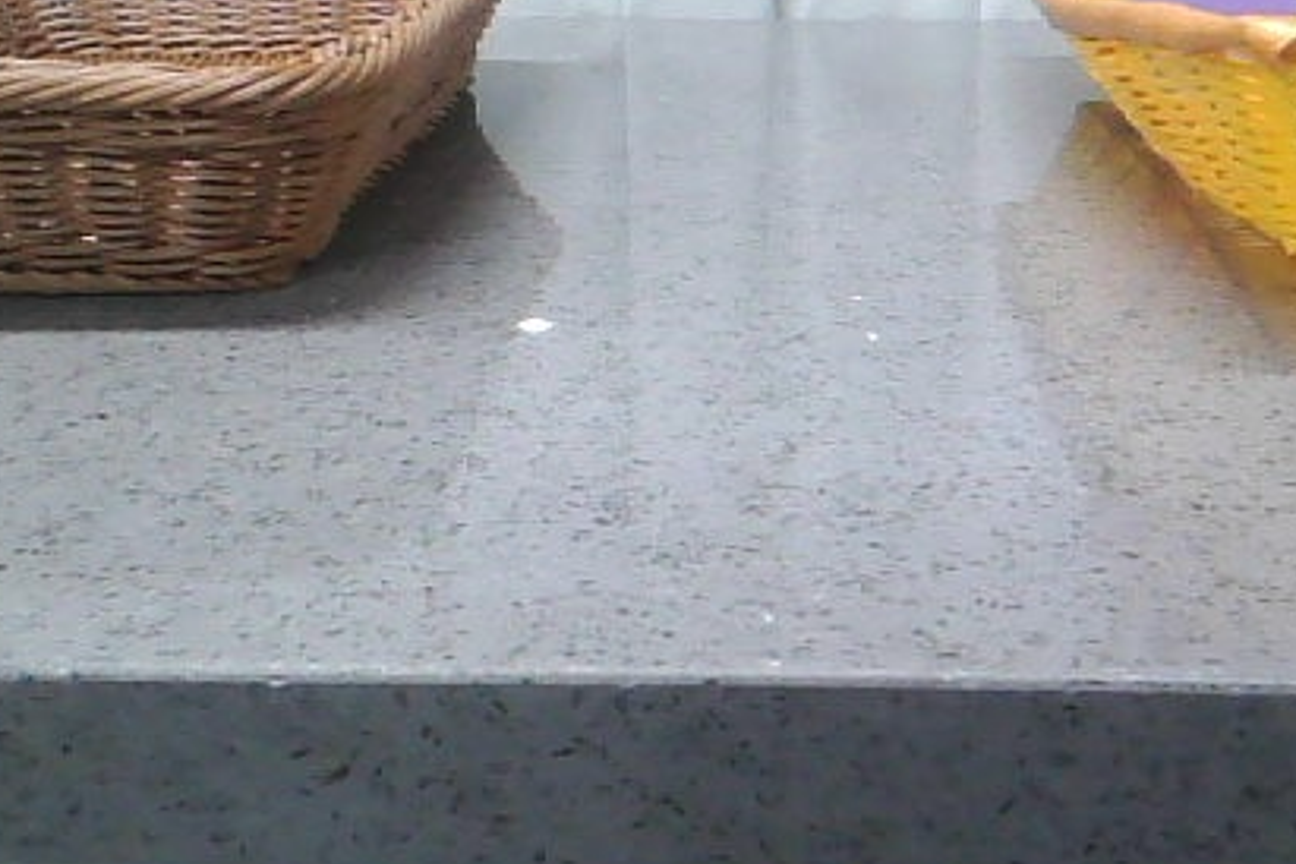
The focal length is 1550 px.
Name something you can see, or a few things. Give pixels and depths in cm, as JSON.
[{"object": "brown wicker basket", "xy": [20, 96], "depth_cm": 35.9}]
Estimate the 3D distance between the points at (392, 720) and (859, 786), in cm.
7.7
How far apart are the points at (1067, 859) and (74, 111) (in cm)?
27.7
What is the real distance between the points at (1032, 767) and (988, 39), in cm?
65.2
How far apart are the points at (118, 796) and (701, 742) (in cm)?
9.9
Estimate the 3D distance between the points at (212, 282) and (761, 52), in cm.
48.5
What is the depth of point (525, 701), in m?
0.25
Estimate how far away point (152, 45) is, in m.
0.67
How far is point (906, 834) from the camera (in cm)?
26.1
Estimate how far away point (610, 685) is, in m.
0.25
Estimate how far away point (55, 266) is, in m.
0.40
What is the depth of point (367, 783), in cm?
25.9
